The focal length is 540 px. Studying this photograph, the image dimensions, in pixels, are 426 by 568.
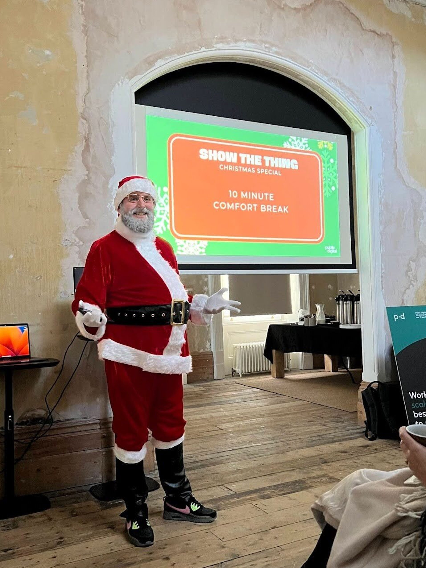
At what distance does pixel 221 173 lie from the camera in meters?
3.36

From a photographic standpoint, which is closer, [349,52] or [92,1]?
[92,1]

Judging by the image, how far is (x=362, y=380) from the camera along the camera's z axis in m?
4.04

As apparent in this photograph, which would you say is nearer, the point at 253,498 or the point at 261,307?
the point at 253,498

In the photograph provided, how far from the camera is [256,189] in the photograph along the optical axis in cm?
348

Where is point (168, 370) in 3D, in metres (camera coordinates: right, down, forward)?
(-0.19, 0.37, 2.30)

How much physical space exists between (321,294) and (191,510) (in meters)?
5.38

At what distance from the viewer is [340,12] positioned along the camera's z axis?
3.74 meters

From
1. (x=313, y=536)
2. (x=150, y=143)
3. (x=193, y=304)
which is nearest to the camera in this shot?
(x=313, y=536)

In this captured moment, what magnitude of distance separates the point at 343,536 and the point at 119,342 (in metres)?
1.41

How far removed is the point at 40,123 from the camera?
2749 mm

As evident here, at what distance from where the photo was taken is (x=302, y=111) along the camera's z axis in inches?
147

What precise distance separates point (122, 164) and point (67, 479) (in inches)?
65.3

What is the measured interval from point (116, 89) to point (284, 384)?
4.01 m

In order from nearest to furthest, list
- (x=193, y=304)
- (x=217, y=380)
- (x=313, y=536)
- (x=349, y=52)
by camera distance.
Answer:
(x=313, y=536) → (x=193, y=304) → (x=349, y=52) → (x=217, y=380)

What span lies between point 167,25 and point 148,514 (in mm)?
2591

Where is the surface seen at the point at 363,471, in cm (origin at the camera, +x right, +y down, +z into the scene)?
(34, 43, 123)

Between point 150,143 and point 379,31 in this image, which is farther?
point 379,31

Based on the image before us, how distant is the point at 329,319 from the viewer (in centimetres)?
623

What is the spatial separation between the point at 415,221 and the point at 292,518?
2547 mm

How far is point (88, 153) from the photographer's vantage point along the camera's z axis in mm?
2854

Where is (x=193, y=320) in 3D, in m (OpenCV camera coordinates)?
(-0.09, 0.17, 2.56)

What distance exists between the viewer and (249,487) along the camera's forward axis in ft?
8.84
